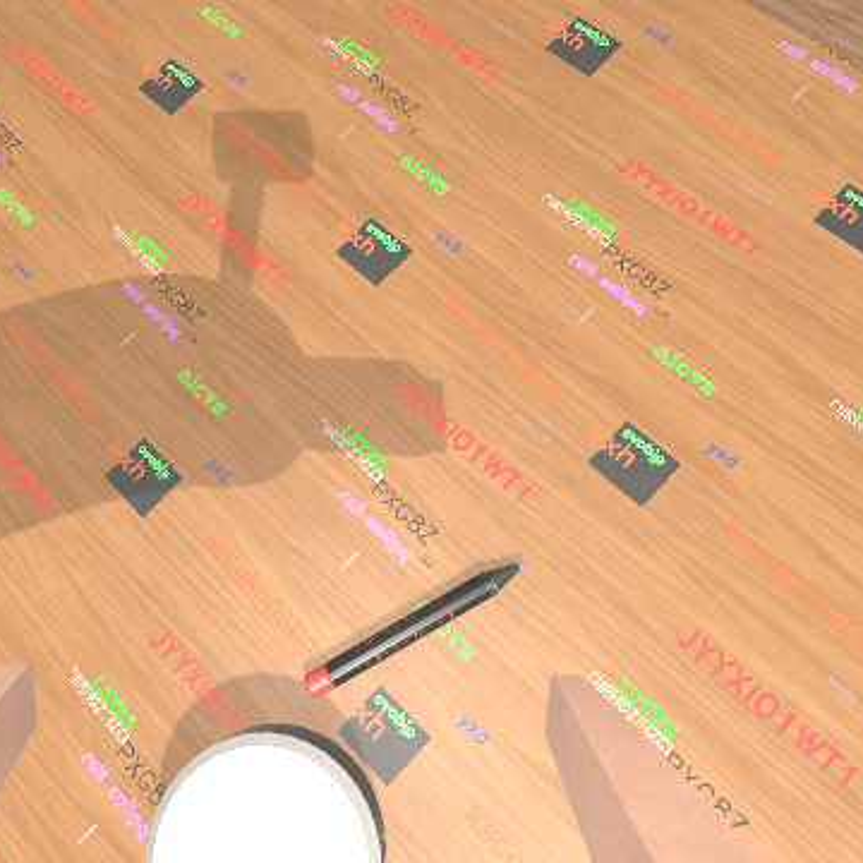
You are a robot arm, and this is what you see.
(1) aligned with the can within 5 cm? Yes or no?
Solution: no
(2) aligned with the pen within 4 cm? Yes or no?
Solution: no
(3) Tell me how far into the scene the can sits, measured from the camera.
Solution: Depth: 24.9 cm.
